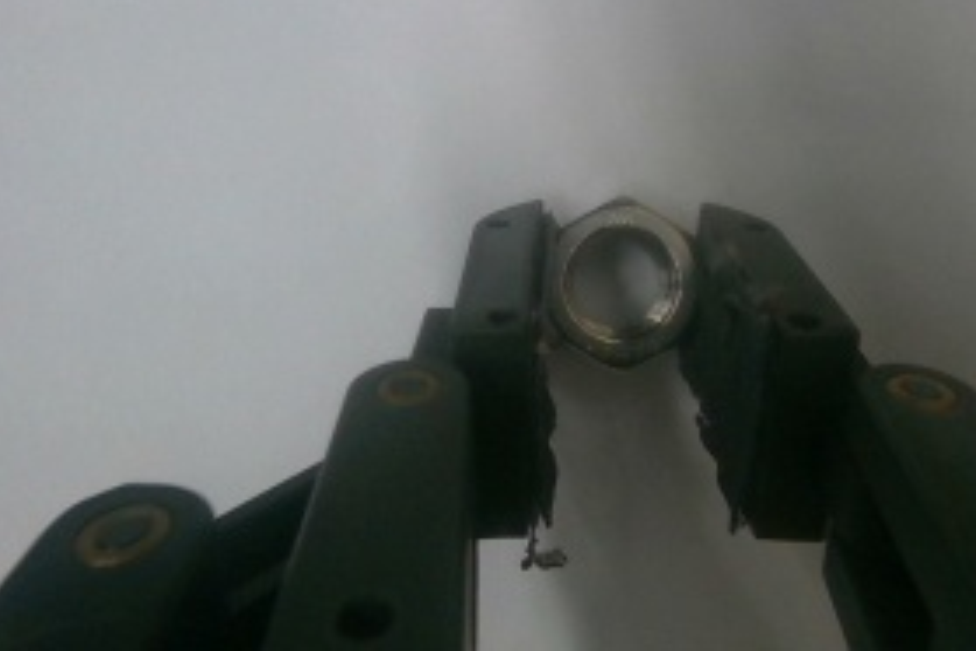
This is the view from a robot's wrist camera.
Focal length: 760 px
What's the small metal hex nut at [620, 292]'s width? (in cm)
Around 1.9 centimeters across.
